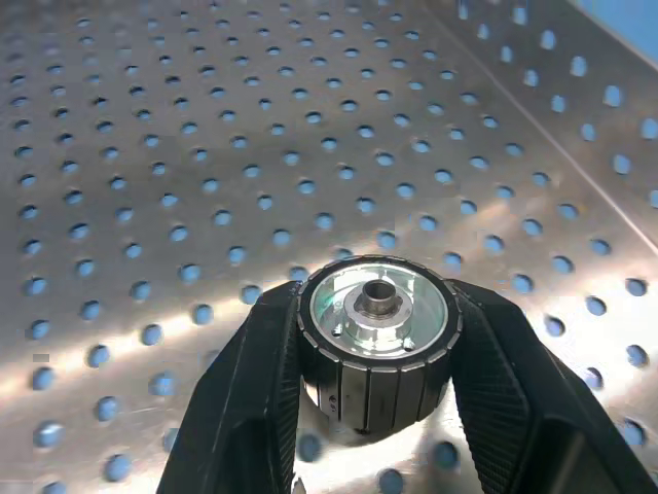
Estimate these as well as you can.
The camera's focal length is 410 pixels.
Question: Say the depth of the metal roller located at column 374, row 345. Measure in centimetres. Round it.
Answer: It's about 8 centimetres away.

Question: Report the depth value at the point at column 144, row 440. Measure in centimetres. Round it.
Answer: Maybe 11 centimetres.

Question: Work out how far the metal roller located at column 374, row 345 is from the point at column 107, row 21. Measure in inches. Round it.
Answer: 9 inches

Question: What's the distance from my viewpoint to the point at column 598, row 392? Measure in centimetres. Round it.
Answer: Close to 11 centimetres.

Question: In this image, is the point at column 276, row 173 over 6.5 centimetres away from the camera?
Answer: yes

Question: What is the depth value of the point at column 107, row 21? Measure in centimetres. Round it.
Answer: Estimated at 22 centimetres.

